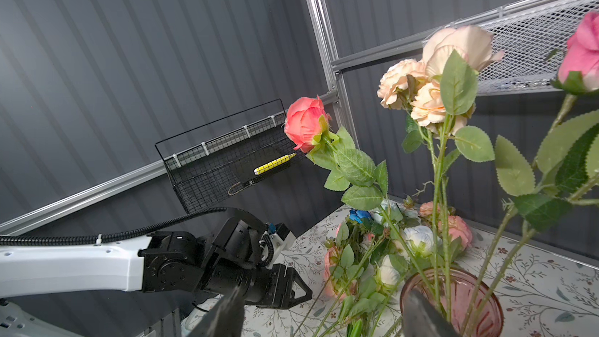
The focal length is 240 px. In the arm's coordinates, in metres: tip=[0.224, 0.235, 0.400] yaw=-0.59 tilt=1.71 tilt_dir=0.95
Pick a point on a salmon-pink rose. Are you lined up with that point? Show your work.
Salmon-pink rose: pixel (308, 118)
Going straight down, the gripper lands: below the picture
Gap right in the picture ≈ -0.009 m
Gap up in the picture ≈ 0.254 m
Picture right, in the arm's axes = (cos(yaw), sin(yaw)) = (cos(-0.59), sin(-0.59)) = (0.831, -0.556)
Picture up, in the arm's axes = (-sin(yaw), cos(yaw)) = (0.556, 0.831)
Move = gap right × picture right + gap up × picture up = -0.009 × (0.831, -0.556) + 0.254 × (0.556, 0.831) = (0.134, 0.216) m
New position = tip + move = (0.224, 0.235) + (0.134, 0.216) = (0.358, 0.451) m
Distance to move = √(0.134² + 0.216²) = 0.254 m
Lined up (within 0.02 m)? 0.254 ≥ 0.02, so no
